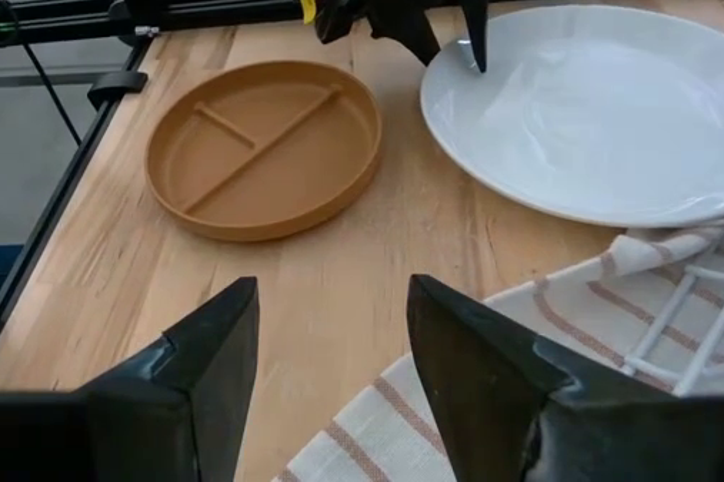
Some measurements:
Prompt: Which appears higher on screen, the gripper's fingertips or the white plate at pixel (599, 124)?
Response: In the picture, the white plate at pixel (599, 124) appears higher than the gripper's fingertips.

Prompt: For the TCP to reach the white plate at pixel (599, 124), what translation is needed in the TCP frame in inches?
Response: The fingertips will meet the white plate at pixel (599, 124) after a gripper-frame move of 8.1 inches right, 0.3 inches up and 9.3 inches forward.

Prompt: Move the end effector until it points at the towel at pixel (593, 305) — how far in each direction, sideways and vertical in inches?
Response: Lining up the fingers on the towel at pixel (593, 305) means moving them 5.9 inches right and 2.8 inches down.

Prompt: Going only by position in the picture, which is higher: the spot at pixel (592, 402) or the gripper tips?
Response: The gripper tips are higher in the picture.

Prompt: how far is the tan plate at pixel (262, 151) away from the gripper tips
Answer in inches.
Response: The tan plate at pixel (262, 151) is located 10.3 inches from the end effector's fingertips.

